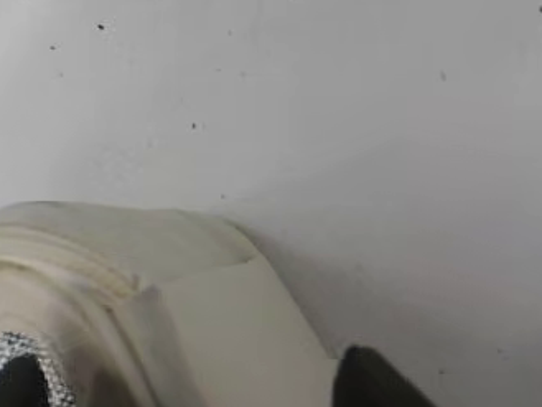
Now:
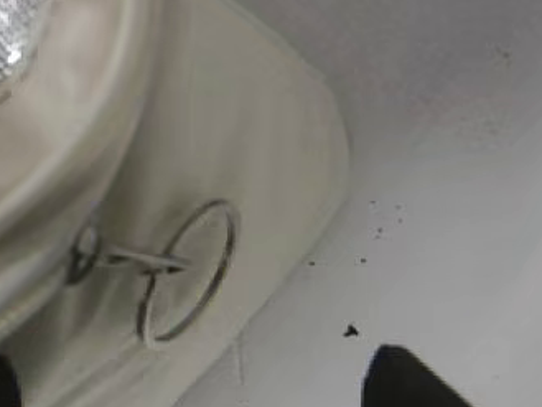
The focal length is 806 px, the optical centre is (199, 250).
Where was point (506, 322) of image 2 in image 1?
out of view
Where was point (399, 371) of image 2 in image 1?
on the gripper
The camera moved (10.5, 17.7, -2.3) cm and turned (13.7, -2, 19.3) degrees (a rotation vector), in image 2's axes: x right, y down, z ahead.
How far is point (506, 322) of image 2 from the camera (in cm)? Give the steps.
In image 1: out of view, so can't triangulate
Depth by eye ~ 19.0 cm
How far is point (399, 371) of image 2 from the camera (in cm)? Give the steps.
In image 1: it moves with the camera, so can't triangulate
Depth by eye ~ 10.8 cm
